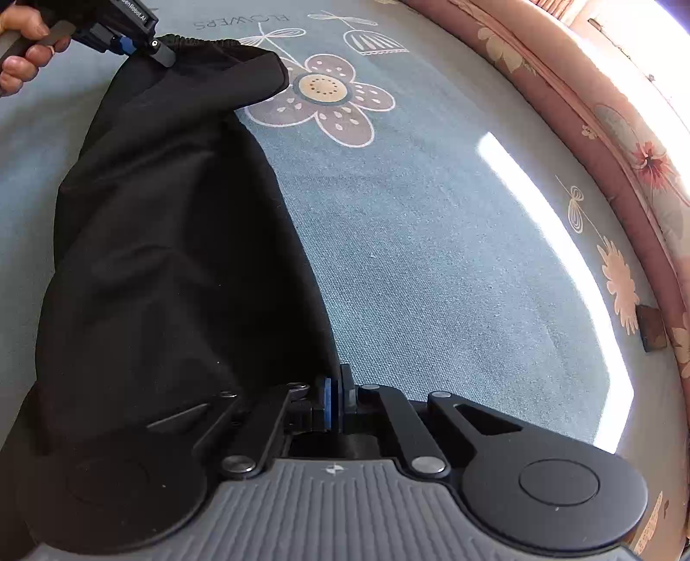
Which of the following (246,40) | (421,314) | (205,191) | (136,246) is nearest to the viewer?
(136,246)

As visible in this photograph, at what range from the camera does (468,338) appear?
214 mm

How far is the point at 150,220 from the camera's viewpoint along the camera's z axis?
0.16 meters

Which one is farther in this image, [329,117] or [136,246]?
[329,117]

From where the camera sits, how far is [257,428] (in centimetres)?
6.9

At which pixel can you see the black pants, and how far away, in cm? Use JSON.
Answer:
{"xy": [171, 241], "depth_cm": 15.9}

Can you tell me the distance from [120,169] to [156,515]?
19.1 cm

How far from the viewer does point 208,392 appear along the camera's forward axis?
0.444 ft

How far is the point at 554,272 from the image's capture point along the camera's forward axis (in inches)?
10.87

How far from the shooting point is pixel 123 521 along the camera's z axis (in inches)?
1.36

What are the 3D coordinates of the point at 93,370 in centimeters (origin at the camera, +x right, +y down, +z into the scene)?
(-11.4, 3.4, 11.7)

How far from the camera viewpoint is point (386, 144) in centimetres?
26.8

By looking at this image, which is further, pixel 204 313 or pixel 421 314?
pixel 421 314

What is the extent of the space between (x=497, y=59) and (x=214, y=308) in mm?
723

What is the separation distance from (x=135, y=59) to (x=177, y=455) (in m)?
0.33

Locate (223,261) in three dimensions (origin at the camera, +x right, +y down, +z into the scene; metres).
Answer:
(-0.060, -0.020, 0.163)

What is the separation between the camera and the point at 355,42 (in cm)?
34.9

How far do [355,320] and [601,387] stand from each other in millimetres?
282
